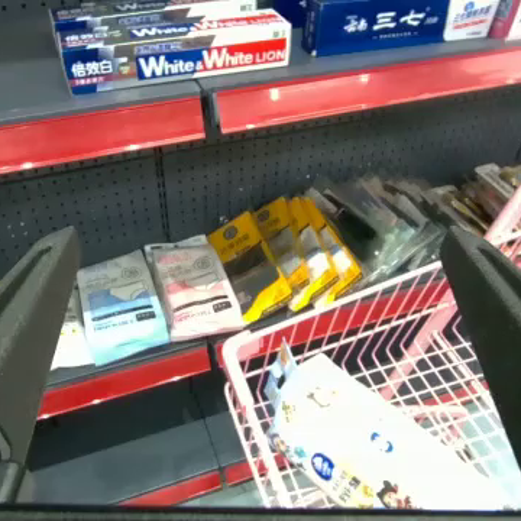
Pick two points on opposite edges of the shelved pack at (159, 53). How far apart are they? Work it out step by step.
Real size ≈ 22.2 cm
Edges: (62, 64), (288, 39)
Apparent size = √((288 − 62)² + (64 − 39)²) = 227 px
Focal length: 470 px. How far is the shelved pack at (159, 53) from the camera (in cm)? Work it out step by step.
Depth = focal length × real size ÷ apparent size = 470 × 22.2 ÷ 227 = 46.0 cm
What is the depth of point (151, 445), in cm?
103.4
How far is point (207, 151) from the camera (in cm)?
81.7
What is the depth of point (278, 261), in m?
0.802
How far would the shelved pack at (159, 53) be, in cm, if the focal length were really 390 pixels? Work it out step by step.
Depth = focal length × real size ÷ apparent size = 390 × 22.2 ÷ 227 = 38.1 cm
